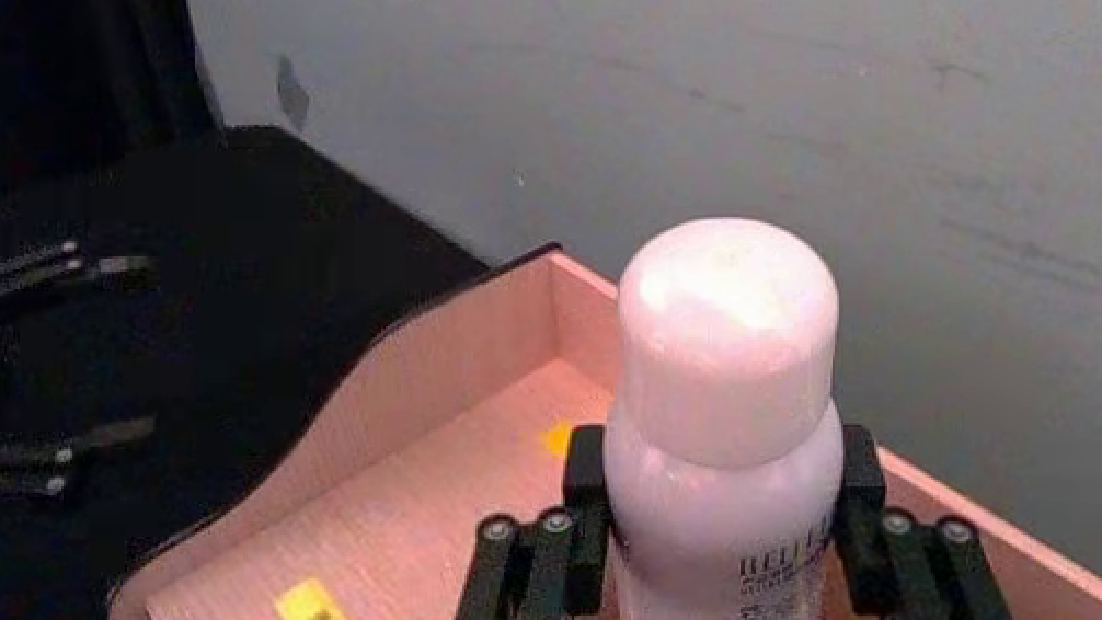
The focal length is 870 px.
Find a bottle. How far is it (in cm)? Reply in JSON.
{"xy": [721, 439], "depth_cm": 12.6}
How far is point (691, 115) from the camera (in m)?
0.407
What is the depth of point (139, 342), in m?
0.529
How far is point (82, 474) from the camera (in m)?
0.299
